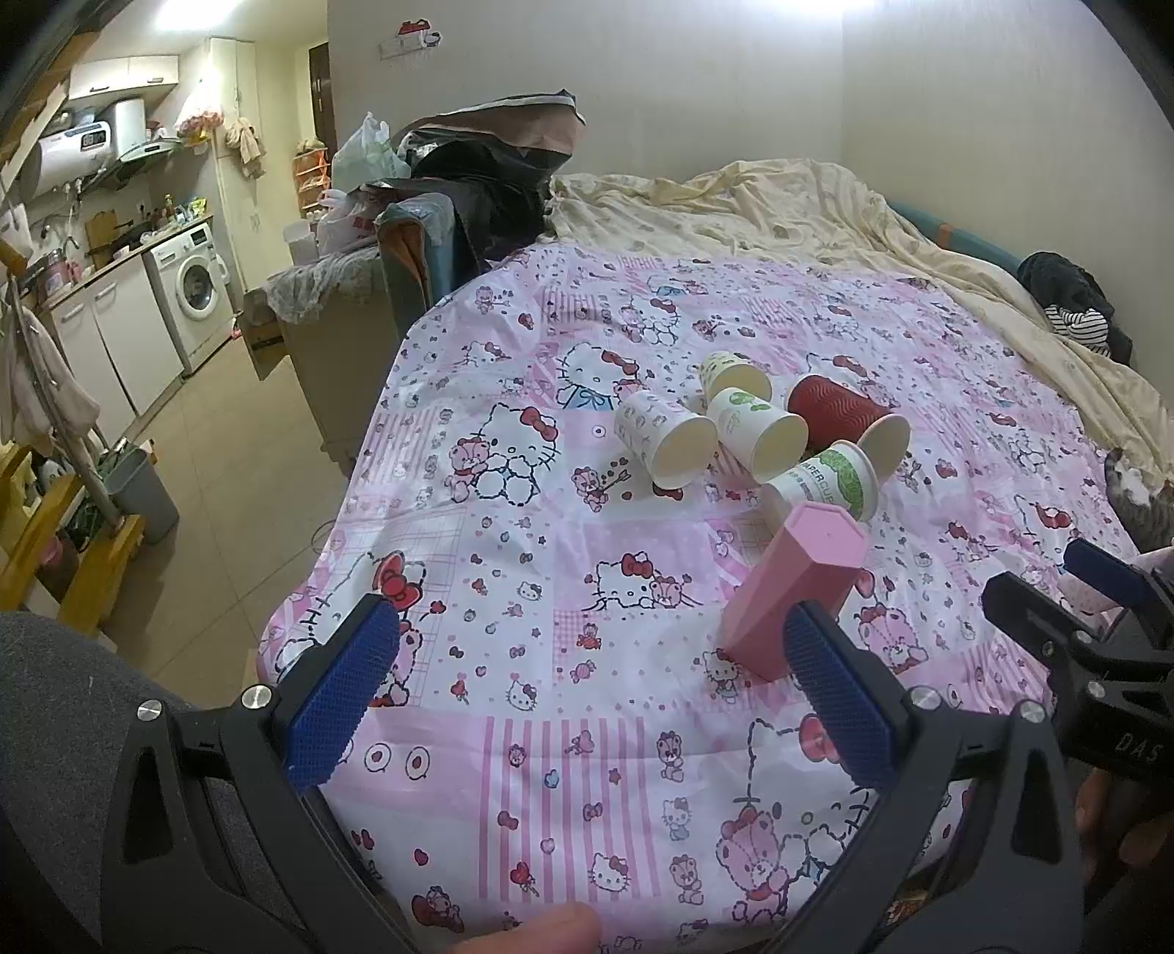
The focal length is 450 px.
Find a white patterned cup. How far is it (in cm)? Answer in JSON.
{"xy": [674, 442], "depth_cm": 34.9}
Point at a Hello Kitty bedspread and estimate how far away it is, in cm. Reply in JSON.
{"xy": [560, 737], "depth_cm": 20.2}
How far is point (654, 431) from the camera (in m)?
0.353
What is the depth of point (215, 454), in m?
1.251
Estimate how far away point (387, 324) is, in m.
0.744
